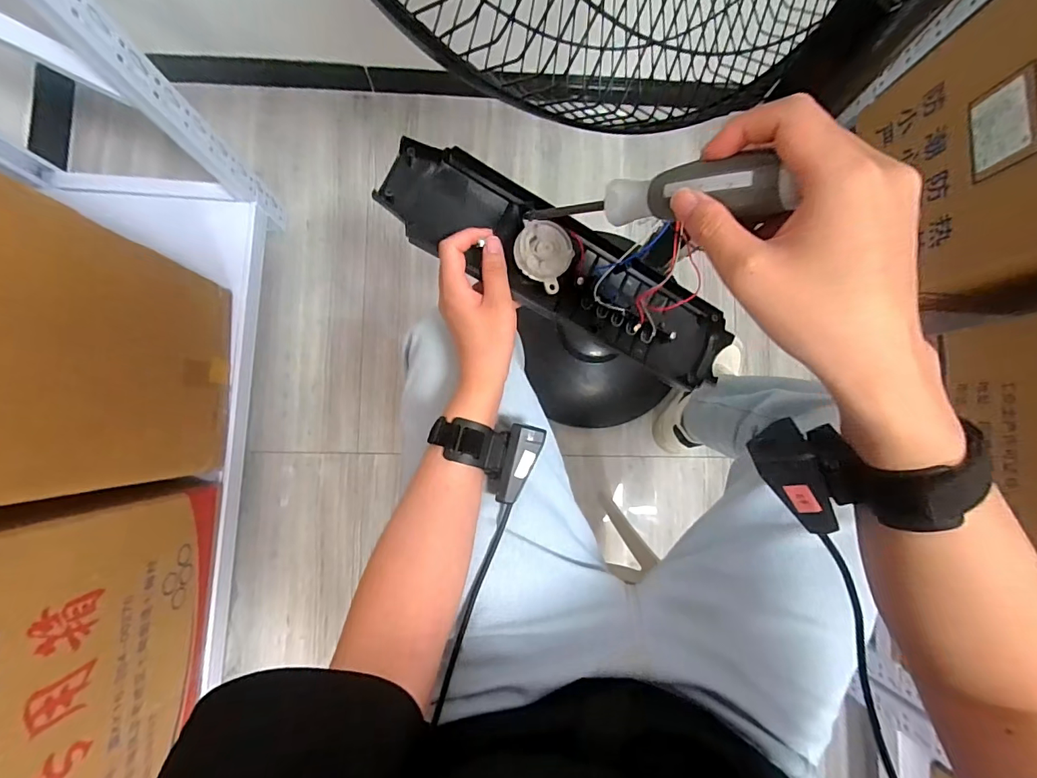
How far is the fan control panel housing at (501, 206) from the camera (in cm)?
45.0
